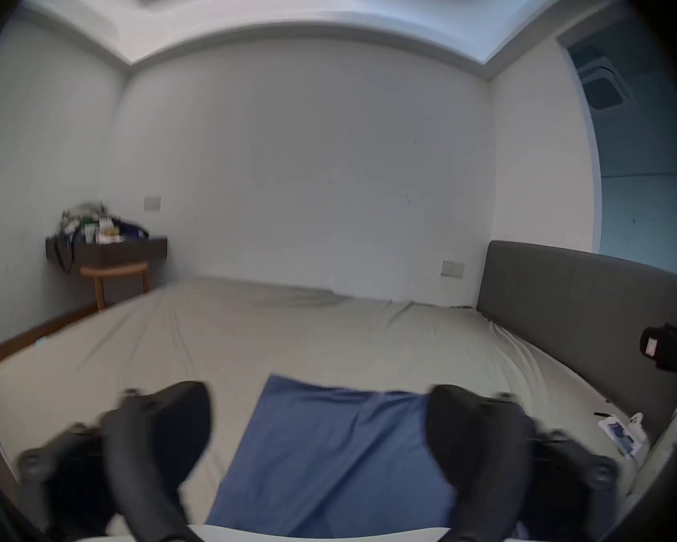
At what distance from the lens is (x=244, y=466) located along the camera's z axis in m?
0.269

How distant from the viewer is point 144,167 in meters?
1.230

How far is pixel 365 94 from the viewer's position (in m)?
1.241

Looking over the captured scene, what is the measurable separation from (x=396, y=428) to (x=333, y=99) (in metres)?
1.689

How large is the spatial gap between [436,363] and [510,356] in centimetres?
40.5

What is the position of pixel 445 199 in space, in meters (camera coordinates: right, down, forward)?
(0.707, -0.472, 1.373)

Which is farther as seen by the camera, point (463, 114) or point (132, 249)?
point (463, 114)

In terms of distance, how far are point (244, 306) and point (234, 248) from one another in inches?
21.58

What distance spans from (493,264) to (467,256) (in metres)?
0.195

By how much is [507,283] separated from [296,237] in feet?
4.361

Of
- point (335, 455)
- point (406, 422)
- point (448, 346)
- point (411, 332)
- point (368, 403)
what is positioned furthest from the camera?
point (411, 332)

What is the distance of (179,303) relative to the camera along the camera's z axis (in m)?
0.881

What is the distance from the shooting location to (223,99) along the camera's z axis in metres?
1.188

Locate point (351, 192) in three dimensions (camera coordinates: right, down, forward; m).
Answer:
(0.082, -0.478, 1.354)

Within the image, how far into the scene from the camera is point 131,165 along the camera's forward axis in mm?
1212

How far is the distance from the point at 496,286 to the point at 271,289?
1408mm

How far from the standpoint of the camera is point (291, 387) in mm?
511

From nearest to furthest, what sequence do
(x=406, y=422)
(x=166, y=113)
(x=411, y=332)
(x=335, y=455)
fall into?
(x=335, y=455) < (x=406, y=422) < (x=411, y=332) < (x=166, y=113)

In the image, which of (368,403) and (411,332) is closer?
(368,403)

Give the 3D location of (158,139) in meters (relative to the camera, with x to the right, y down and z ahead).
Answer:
(-1.339, -1.024, 1.200)

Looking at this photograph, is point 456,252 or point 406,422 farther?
point 456,252

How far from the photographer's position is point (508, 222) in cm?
124.4

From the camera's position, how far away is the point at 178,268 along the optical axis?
1.381 meters
